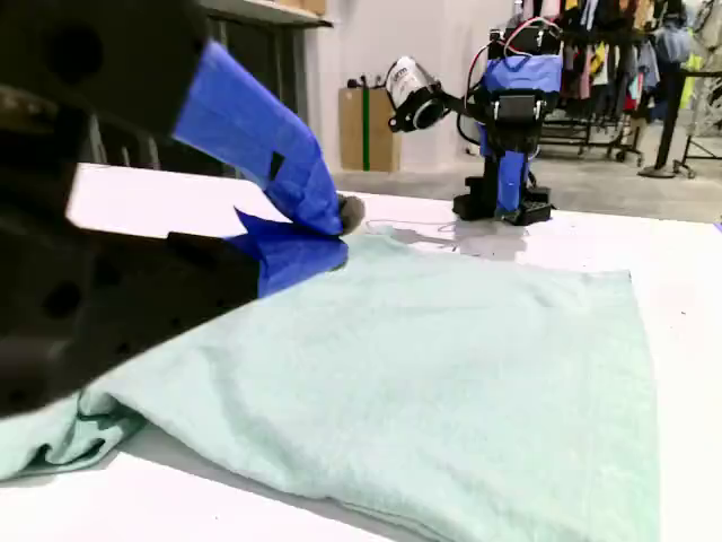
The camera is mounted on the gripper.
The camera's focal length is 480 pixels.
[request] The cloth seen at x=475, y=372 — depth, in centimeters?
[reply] The depth is 21.5 centimeters.
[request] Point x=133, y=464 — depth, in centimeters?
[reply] The depth is 16.2 centimeters.
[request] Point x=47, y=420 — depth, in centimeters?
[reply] The depth is 17.6 centimeters.
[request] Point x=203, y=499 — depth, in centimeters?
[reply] The depth is 14.9 centimeters.
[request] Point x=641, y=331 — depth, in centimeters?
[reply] The depth is 25.7 centimeters.
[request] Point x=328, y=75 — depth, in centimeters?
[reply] The depth is 222.6 centimeters.
